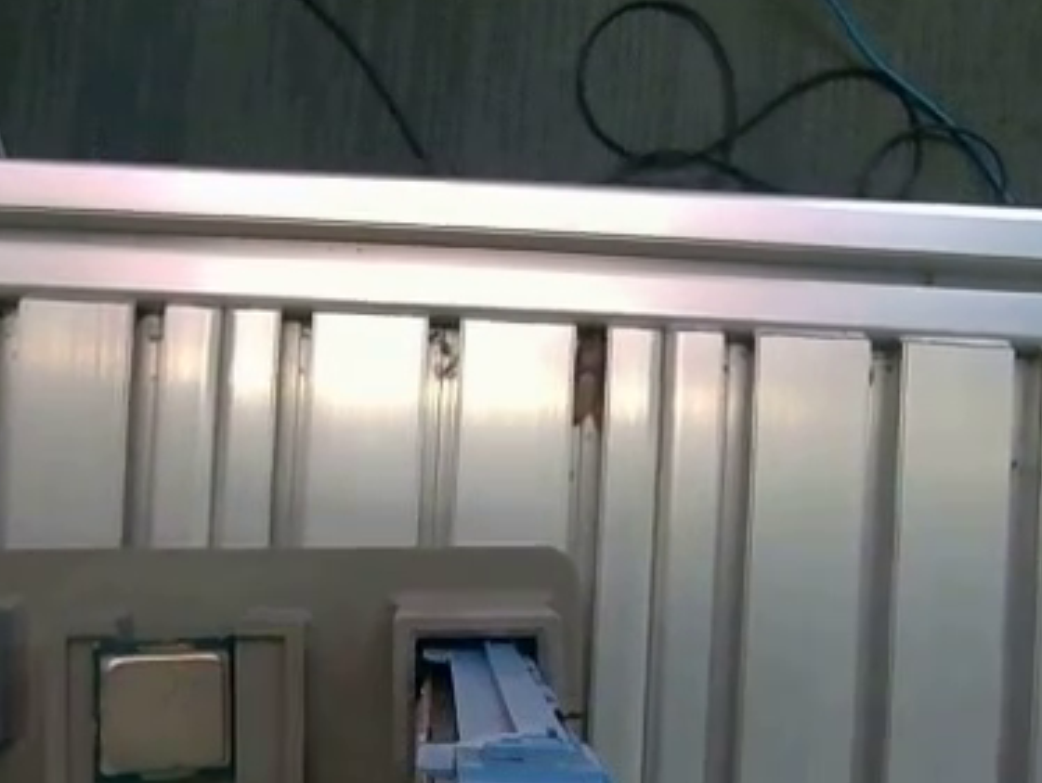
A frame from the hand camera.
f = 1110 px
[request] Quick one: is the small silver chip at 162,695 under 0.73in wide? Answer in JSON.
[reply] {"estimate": false}
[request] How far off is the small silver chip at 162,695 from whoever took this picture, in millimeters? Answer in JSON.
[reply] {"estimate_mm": 278}
